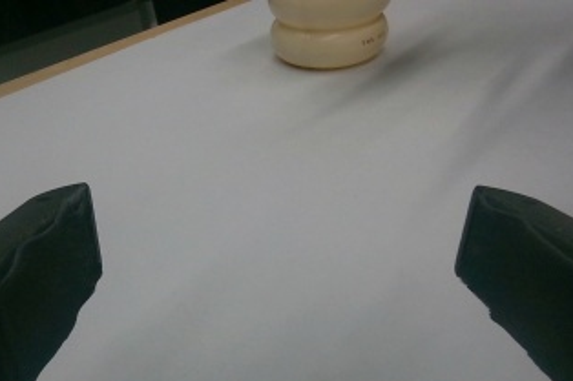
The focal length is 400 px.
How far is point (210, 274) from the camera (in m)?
0.186
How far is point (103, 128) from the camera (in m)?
0.309
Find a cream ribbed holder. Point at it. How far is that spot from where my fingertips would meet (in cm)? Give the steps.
Where the fingertips would meet: pixel (285, 226), depth ≈ 11.2 cm
Cream ribbed holder: pixel (329, 35), depth ≈ 32.0 cm
Ahead = object depth - fingertip depth = 32.0 - 11.2 = 20.8 cm
Right of the fingertips ≈ 5.4 cm
Down from the fingertips ≈ -15.1 cm
Distance = √(ahead² + right² + down²) = √(20.8² + 5.4² + (-15.1)²) = 26.3 cm
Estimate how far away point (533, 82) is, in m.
0.295
